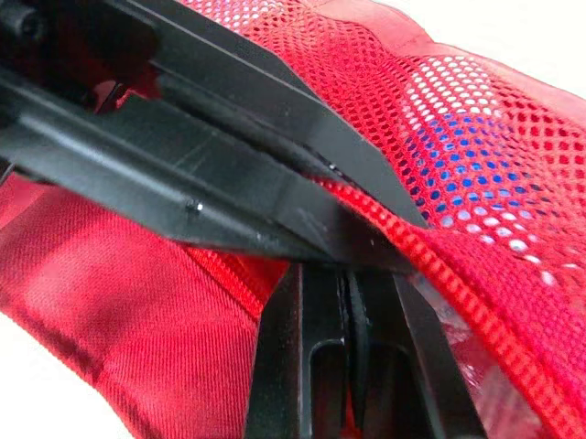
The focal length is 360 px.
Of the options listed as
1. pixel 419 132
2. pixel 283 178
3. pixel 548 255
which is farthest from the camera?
pixel 419 132

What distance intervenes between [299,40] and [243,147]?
11.4 centimetres

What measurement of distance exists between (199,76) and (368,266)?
1.73 inches

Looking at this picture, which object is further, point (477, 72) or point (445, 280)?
point (477, 72)

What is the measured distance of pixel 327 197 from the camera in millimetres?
62

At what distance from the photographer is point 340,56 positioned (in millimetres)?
149

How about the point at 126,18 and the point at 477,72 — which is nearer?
the point at 126,18

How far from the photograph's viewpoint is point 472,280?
6.3 cm

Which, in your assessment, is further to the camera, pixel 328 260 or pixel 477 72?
pixel 477 72

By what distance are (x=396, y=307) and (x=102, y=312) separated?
0.077m

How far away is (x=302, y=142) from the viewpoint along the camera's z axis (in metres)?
0.062

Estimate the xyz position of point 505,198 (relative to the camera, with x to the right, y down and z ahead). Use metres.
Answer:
(0.056, -0.006, 0.094)

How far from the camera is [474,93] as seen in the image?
120 millimetres

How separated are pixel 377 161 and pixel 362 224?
0.044ft

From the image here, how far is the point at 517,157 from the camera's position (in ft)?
0.342

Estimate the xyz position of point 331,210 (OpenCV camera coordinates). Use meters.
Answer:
(0.007, -0.002, 0.062)

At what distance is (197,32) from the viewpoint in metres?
0.063

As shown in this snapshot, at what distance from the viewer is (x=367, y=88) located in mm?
135

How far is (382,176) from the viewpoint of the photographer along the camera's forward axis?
0.222 ft

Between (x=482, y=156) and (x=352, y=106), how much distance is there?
0.159 feet

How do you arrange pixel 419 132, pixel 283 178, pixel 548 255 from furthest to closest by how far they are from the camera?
pixel 419 132 → pixel 548 255 → pixel 283 178

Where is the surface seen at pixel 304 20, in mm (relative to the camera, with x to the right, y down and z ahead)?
(5, -89, 158)
